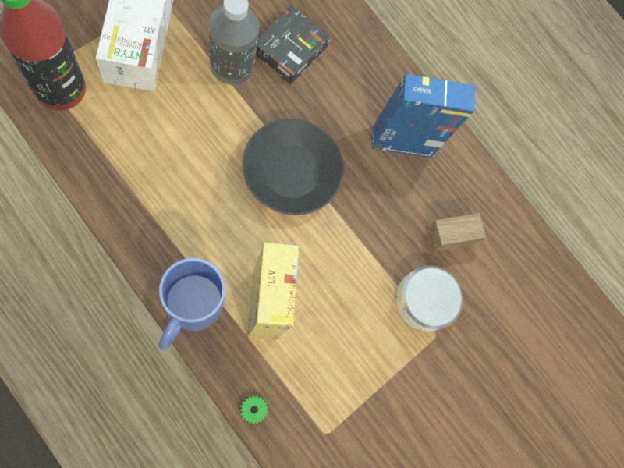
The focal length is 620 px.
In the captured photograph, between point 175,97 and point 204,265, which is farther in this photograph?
point 175,97

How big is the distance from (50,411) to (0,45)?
84.1 centimetres

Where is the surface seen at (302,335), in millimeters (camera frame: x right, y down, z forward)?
(-13, 133, 813)

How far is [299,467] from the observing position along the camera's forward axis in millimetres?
771

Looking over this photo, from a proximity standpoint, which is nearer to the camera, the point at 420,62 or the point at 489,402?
the point at 489,402

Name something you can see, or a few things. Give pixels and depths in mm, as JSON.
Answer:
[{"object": "block", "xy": [455, 232], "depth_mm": 841}, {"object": "gear", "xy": [259, 412], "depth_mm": 767}, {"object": "box", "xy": [422, 115], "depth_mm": 783}]

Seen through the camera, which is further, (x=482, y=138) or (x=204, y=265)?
(x=482, y=138)

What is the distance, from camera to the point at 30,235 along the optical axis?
144.5 centimetres

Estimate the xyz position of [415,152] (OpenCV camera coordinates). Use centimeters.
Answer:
(15.0, -11.8, 89.5)

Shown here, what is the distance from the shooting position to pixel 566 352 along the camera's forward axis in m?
0.867

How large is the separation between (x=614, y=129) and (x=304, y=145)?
4.195ft

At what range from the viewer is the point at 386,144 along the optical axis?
87.7 centimetres

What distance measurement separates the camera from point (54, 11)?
2.307 feet

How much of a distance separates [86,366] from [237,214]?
2.499ft

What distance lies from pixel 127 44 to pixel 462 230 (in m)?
0.510

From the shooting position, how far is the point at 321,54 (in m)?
0.923

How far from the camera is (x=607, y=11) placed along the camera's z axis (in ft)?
6.182

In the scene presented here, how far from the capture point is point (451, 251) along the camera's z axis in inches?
34.52
